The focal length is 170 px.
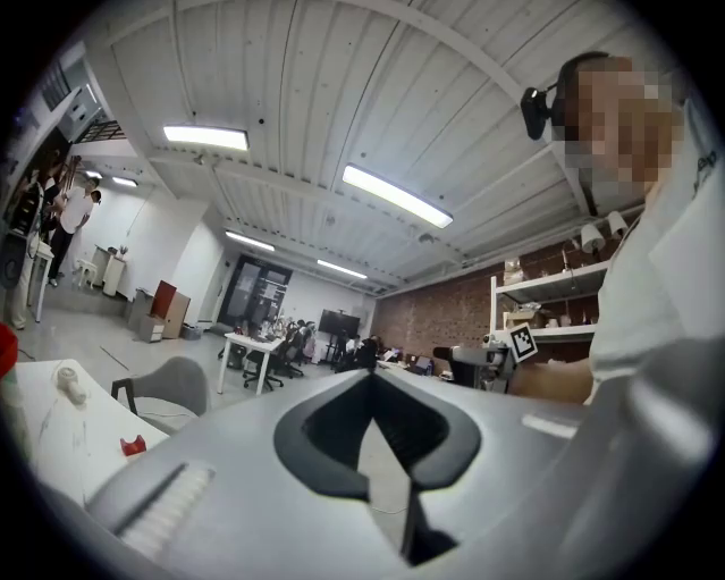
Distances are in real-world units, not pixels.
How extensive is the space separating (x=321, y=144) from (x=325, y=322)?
413.4cm

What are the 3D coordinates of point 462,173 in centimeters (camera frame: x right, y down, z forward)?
(103.0, -121.5, 140.0)

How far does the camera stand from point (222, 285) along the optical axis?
13.241 feet

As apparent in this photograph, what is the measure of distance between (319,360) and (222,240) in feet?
14.063

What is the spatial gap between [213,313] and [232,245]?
78.68 inches

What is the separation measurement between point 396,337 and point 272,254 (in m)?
3.960

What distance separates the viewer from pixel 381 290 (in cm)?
518.2

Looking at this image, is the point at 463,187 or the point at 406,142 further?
the point at 463,187

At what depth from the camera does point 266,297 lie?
432.1 centimetres

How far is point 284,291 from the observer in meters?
4.466

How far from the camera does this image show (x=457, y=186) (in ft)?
5.183

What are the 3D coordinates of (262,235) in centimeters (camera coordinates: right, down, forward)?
(-241.2, -130.5, 368.8)

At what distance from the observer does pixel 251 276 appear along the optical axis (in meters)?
4.283

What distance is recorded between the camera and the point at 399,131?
3.883ft

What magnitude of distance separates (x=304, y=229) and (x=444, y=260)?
2892 millimetres

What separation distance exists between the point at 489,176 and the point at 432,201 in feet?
2.415

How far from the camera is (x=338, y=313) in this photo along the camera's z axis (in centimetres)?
486.9

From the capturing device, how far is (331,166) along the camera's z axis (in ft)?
5.679

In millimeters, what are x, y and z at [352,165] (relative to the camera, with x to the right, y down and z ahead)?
(-97, -1113, 1315)

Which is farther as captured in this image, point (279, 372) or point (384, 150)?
point (279, 372)

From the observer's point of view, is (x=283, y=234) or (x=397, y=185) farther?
(x=283, y=234)

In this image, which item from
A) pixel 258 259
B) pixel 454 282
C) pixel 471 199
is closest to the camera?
pixel 471 199

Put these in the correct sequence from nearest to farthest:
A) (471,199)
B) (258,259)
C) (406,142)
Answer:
(406,142) < (471,199) < (258,259)
